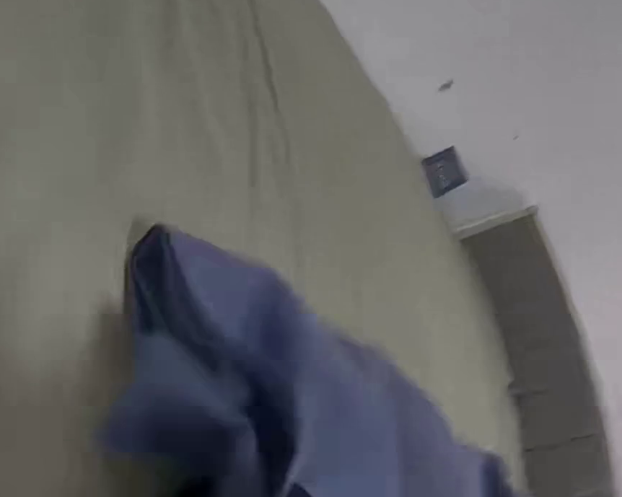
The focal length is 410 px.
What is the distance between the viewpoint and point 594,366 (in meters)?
0.987

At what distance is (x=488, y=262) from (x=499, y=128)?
1.482ft

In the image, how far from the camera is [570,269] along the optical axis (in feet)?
5.869

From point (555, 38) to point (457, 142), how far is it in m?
0.468

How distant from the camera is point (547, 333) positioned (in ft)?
3.647

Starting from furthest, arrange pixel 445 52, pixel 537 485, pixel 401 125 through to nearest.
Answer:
pixel 401 125, pixel 445 52, pixel 537 485

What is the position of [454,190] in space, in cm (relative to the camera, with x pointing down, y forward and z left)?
(-21.6, 142.6, -51.4)

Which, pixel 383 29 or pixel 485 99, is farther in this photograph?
pixel 485 99

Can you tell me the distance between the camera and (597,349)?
251.1 cm

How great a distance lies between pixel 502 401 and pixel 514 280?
0.510 m

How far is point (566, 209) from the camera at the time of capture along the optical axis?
148.9 cm

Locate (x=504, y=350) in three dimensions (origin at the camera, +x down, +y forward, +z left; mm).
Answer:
(287, 1140, -596)

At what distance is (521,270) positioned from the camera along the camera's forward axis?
1282mm

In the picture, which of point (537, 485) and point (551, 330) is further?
point (551, 330)

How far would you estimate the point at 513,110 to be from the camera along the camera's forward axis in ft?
3.820

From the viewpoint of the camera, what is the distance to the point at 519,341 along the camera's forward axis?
1.138 m

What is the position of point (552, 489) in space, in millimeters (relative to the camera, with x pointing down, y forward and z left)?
(591, 841, -668)

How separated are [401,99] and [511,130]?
39.2 centimetres

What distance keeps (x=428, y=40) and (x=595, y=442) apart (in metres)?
1.146

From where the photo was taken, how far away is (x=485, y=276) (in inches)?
52.39

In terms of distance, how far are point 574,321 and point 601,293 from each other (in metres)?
1.193

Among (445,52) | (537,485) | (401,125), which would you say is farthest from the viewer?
(401,125)

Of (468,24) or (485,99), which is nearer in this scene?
(468,24)
